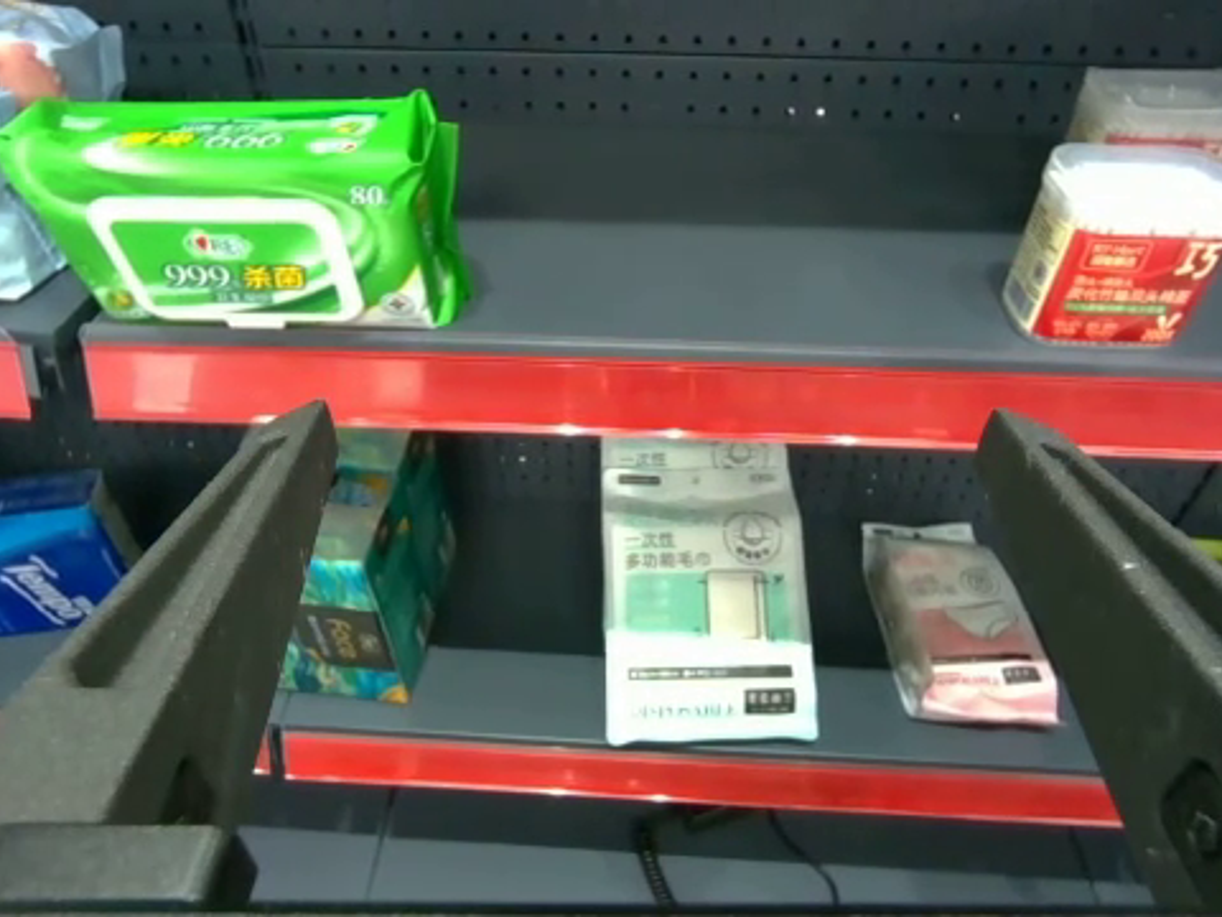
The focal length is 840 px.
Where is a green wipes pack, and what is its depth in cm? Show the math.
Position in the image: (253, 215)
Edge pixels: (40, 216), (450, 208)
Apparent size = √((450 - 40)² + (216 - 208)²) = 410 px
Actual size ≈ 18.5 cm
Depth = focal length · actual size / apparent size = 840 · 18.5 / 410 = 37.9 cm
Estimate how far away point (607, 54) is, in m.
0.606
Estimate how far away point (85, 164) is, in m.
0.361
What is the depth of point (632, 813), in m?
1.007
